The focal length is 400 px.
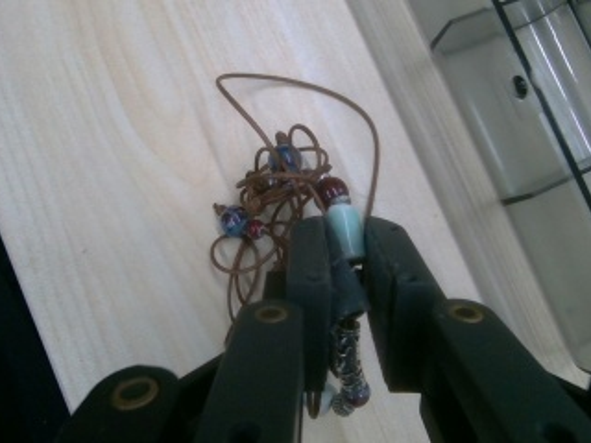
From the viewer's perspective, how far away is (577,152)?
149 mm

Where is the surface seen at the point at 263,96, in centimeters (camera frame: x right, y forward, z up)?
(-1.1, 13.9, 4.3)

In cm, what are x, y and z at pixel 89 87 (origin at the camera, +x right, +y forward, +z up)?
(-6.8, 13.3, 4.4)

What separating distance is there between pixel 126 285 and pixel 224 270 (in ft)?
0.102

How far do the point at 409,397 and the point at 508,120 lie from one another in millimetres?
107

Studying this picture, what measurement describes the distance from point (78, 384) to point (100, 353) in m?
0.011

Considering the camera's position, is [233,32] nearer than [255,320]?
No

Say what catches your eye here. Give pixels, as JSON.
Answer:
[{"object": "beaded cord necklace", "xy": [285, 198]}]

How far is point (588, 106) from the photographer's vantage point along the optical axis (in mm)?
152

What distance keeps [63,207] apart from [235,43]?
7.9cm

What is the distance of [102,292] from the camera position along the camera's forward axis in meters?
0.127

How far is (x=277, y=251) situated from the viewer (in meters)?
0.119

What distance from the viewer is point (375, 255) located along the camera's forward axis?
0.087 meters

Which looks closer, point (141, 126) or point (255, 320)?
point (255, 320)

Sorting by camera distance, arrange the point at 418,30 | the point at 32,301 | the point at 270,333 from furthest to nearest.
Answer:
the point at 418,30 → the point at 32,301 → the point at 270,333

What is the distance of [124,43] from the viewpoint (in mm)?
136

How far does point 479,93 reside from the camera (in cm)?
14.7

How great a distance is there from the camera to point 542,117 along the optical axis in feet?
0.489
